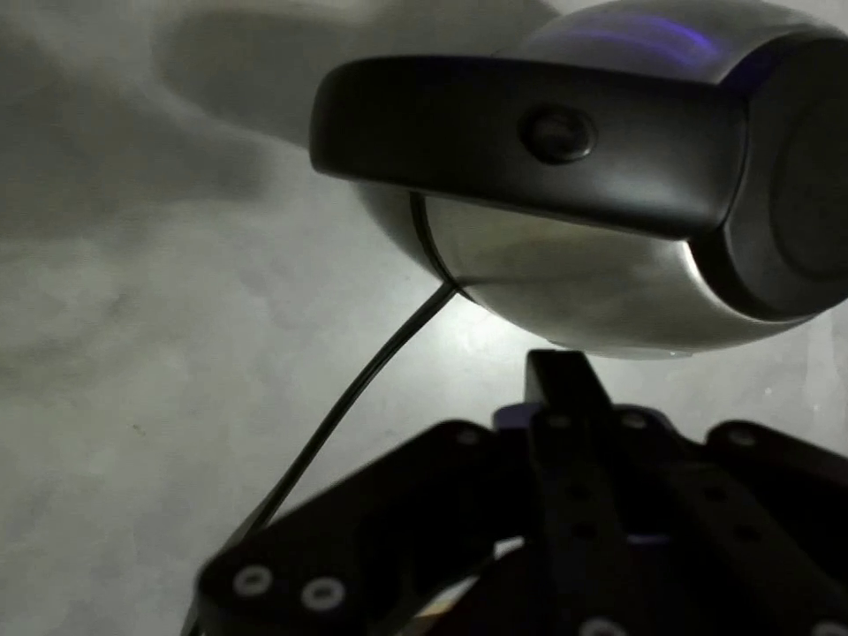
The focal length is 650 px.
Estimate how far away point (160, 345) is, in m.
0.37
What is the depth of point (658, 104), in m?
0.17
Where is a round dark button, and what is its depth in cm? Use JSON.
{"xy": [560, 135], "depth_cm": 16.3}
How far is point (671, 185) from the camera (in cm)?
17.1
